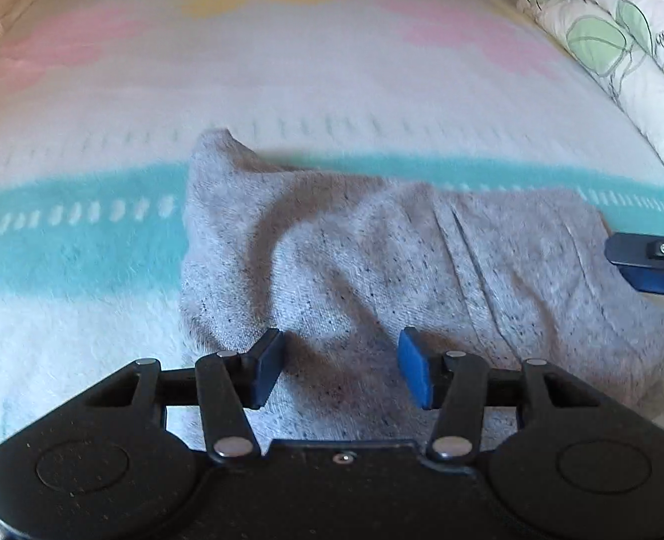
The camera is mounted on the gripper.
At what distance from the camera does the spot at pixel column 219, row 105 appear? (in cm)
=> 31.2 centimetres
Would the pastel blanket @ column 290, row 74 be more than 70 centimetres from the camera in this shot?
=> nope
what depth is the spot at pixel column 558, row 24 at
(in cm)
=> 50.6 centimetres
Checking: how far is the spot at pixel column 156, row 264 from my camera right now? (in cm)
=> 22.0 centimetres
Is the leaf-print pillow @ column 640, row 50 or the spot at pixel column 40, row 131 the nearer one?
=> the spot at pixel column 40, row 131
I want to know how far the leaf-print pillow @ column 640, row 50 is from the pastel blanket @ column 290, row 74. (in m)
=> 0.536 metres
